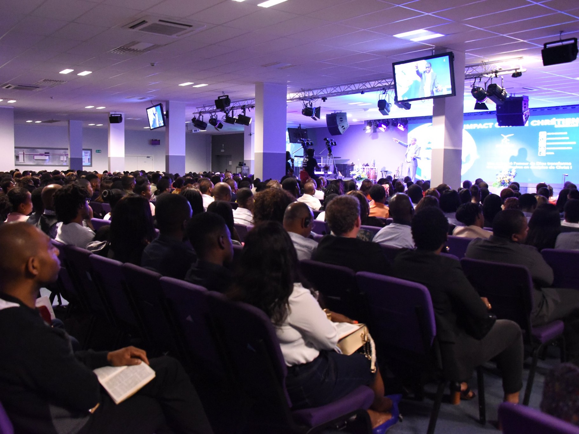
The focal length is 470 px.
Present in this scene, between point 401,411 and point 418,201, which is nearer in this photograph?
point 401,411

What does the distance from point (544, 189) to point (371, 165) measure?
1594cm

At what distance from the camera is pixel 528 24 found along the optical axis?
686 centimetres

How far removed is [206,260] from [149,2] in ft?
15.5

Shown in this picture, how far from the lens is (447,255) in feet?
8.63

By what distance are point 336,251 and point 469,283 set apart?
0.81 m

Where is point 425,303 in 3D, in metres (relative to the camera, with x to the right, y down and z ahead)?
(0.65, 0.42, 2.27)

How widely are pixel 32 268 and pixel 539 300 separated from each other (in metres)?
2.91

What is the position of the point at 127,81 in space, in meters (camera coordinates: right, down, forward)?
(-4.19, -3.51, 12.07)

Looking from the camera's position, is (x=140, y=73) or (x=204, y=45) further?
(x=140, y=73)

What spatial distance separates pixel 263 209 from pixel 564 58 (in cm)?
589

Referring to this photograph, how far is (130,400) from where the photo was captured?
6.29 ft

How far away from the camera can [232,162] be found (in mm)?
30006

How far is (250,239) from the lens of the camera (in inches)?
80.5

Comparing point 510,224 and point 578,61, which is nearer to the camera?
point 510,224

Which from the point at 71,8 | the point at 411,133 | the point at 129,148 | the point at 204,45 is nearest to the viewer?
the point at 71,8

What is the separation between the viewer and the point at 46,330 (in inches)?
64.2

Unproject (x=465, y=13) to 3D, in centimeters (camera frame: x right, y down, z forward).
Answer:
(236, -274, 636)

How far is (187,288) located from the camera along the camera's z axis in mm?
2228

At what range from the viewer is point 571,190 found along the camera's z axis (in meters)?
6.89

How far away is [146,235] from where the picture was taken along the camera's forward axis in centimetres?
344

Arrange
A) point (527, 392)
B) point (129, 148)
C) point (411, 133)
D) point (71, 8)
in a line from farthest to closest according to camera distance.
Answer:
point (129, 148), point (411, 133), point (71, 8), point (527, 392)

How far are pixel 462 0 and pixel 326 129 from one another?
66.7 ft
